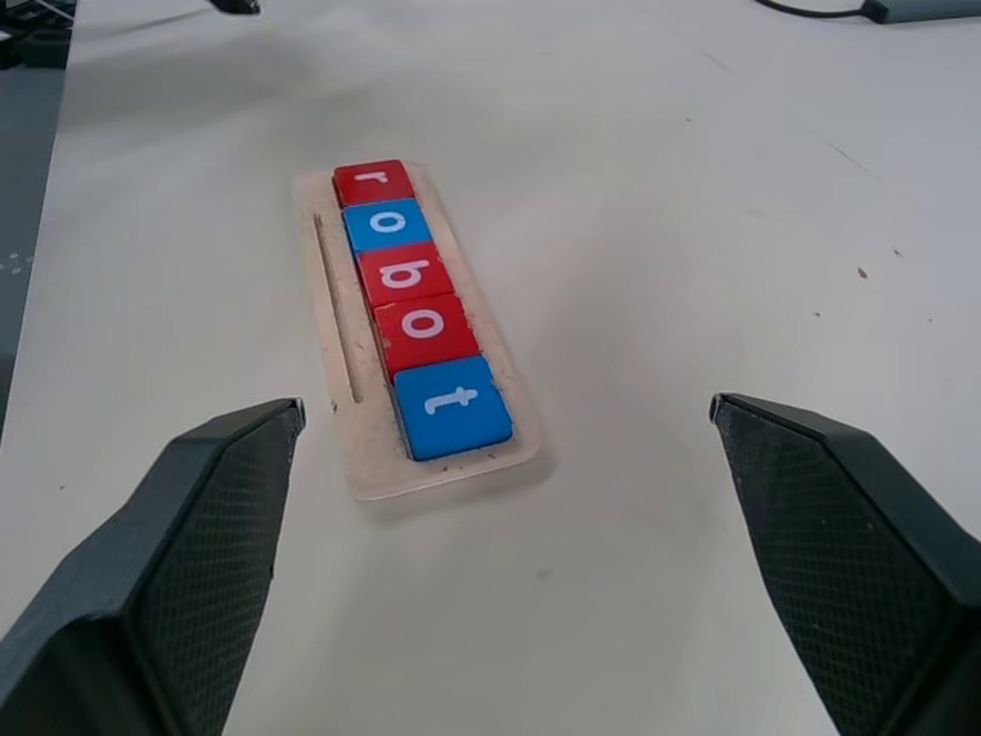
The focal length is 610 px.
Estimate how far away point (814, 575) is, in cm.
7.5
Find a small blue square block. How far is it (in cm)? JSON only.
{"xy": [451, 405], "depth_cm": 19.2}
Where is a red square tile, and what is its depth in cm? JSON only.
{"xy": [423, 330], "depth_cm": 21.1}
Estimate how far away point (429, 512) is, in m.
0.183
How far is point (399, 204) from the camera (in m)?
0.258
